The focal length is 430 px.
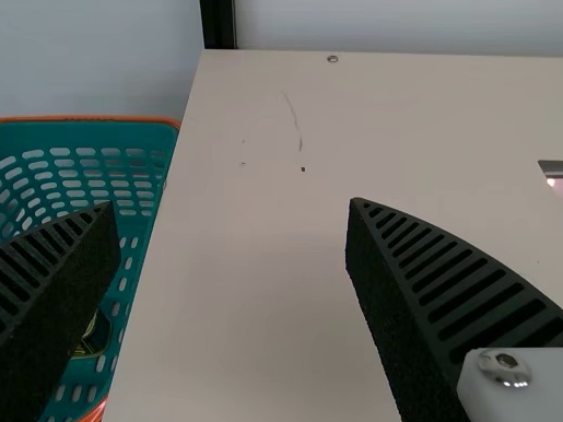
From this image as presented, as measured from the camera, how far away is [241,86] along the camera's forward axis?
0.494 meters

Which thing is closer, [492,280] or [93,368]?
[492,280]

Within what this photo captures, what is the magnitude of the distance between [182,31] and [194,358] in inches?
17.45

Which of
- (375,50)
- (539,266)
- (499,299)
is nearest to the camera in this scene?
(499,299)

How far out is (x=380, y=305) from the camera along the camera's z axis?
10.8 cm

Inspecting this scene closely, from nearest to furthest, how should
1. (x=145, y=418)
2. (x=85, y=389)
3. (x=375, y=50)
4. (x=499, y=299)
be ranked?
(x=499, y=299)
(x=145, y=418)
(x=85, y=389)
(x=375, y=50)

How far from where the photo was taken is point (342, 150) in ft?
1.404

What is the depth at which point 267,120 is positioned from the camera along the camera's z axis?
1.490 feet

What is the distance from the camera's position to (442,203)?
1.271 feet

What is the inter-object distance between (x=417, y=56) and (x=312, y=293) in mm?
376

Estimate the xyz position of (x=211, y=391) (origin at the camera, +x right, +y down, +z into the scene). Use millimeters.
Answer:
(-45, 117, 274)

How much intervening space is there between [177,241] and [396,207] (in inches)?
7.56

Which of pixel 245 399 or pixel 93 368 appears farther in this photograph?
pixel 93 368

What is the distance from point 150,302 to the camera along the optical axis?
1.024 feet

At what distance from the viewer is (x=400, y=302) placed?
94 mm

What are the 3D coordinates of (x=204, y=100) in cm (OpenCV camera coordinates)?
(-8.7, -12.5, 47.7)

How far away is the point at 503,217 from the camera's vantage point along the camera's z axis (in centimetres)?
38.0

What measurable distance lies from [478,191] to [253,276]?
0.224 m

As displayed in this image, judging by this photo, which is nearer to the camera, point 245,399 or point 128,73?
point 245,399

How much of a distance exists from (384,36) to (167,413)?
0.521 metres

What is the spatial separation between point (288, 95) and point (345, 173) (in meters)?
0.134

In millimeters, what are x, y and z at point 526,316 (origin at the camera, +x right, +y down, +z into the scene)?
(48, 21, 86)

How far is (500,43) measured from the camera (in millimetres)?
585
